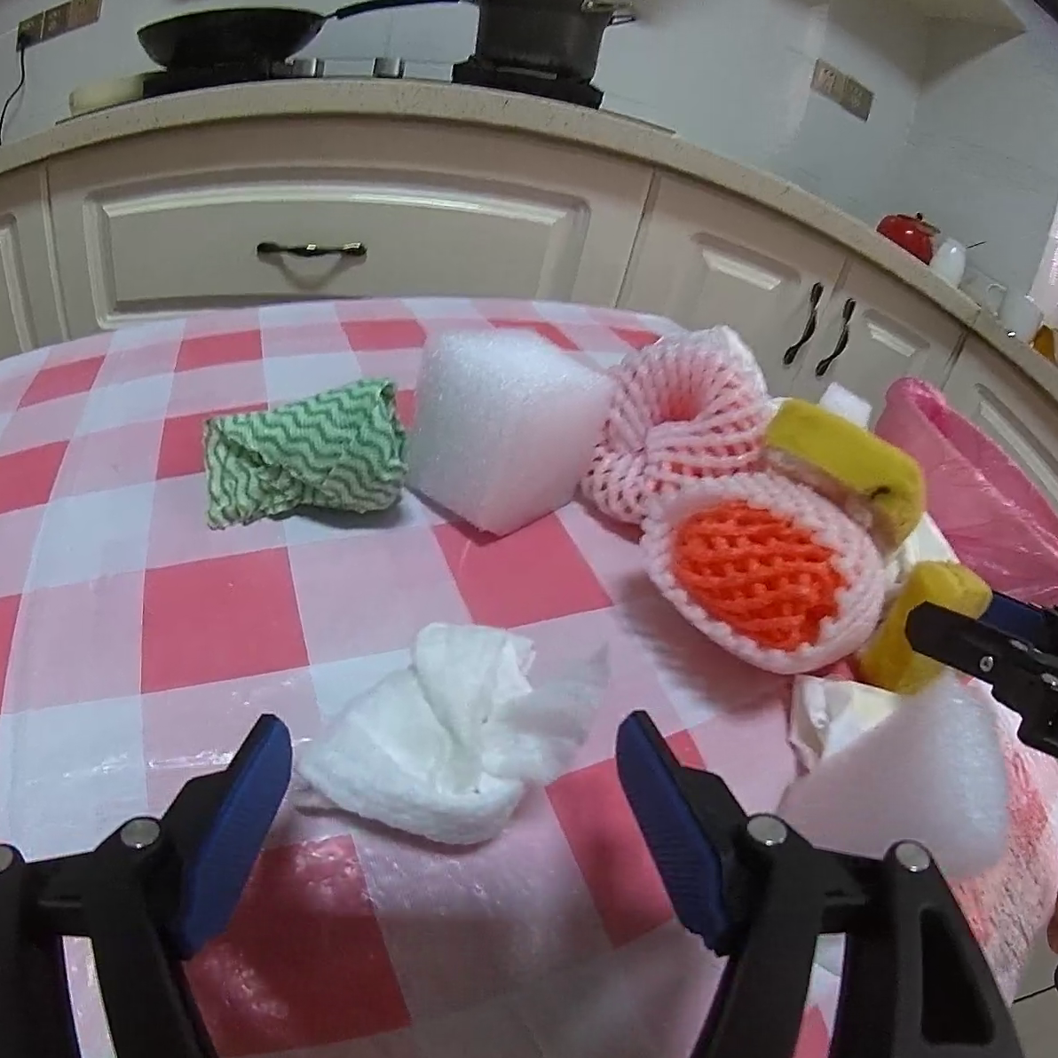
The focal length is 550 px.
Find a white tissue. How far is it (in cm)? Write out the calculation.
Pixel: (436, 754)
Opposite edges: (407, 667), (524, 787)
Span in pixels = sqrt((524 - 407)^2 + (787 - 667)^2) = 168 px
Real span ≈ 4.0 cm
Depth = focal length * real span / span in pixels = 550 * 4.0 / 168 = 13.1 cm
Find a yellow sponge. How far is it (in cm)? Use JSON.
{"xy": [889, 663], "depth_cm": 17.6}
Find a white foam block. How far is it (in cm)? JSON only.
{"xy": [509, 422], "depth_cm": 17.6}
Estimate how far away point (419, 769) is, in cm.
11.8
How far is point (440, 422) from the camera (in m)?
0.197
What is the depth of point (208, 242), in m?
0.510
